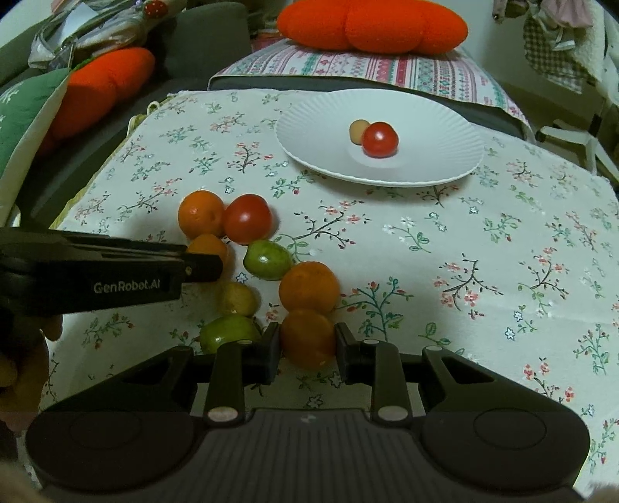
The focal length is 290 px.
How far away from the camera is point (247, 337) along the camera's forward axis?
15.9cm

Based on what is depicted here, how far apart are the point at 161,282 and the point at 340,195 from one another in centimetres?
18.3

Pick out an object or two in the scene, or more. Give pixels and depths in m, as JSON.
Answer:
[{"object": "bigger orange", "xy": [309, 286], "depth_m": 0.167}, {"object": "orange fruit", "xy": [307, 337], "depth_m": 0.129}, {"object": "yellow fruit", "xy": [237, 298], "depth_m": 0.178}, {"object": "green lime", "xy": [228, 332], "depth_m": 0.157}]

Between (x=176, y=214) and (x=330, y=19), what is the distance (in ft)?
1.249

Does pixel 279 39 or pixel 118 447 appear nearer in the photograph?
pixel 118 447

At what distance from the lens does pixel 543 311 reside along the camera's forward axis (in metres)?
0.167

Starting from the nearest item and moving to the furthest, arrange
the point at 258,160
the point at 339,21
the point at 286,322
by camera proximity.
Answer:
the point at 286,322, the point at 258,160, the point at 339,21

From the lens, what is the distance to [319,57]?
15.62 inches

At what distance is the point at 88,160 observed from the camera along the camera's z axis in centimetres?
33.5

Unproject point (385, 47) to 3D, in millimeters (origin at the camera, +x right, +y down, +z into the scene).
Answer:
(122, -339, 347)

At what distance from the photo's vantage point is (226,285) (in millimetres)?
184

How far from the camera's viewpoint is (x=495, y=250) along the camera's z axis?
20.7 cm

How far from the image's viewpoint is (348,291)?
7.56 inches

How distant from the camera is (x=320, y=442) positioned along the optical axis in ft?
0.158

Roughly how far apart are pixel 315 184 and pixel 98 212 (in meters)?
0.256

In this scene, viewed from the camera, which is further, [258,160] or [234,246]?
[258,160]

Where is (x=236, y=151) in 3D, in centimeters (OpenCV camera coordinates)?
(-8.3, -12.9, 31.0)

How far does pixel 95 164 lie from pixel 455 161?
491 mm
